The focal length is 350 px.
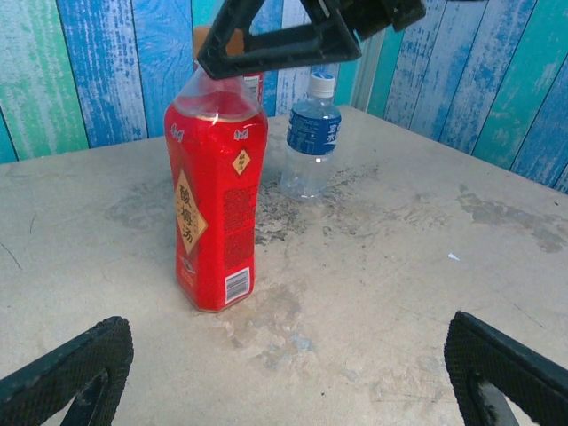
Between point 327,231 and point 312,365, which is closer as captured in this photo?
point 312,365

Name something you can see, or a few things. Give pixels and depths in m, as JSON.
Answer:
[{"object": "slim red bottle", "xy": [216, 204], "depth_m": 0.237}, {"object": "white cap", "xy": [321, 83], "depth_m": 0.395}, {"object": "shorter blue-labelled bottle", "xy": [311, 141], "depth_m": 0.419}]

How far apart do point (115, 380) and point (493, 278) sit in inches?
15.87

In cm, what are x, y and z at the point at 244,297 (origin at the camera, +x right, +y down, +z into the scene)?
(-3.7, 7.6, 31.4)

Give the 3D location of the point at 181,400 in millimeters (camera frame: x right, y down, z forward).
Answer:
(-72, 129, 237)

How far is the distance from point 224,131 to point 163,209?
0.243 metres

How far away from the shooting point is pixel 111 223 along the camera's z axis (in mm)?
387

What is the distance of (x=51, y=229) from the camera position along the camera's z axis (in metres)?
0.367

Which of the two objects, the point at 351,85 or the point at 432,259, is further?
the point at 351,85

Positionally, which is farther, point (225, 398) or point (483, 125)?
point (483, 125)

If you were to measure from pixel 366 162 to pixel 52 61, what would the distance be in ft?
1.613

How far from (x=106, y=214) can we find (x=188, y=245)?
18.7 cm

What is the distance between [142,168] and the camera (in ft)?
1.639

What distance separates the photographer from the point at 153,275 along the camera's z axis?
1.081 feet

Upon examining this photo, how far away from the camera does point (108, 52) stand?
19.91 inches

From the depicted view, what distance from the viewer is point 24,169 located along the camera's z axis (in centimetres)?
45.8

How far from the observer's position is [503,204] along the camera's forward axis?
53.0 cm

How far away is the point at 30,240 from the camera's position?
0.350m
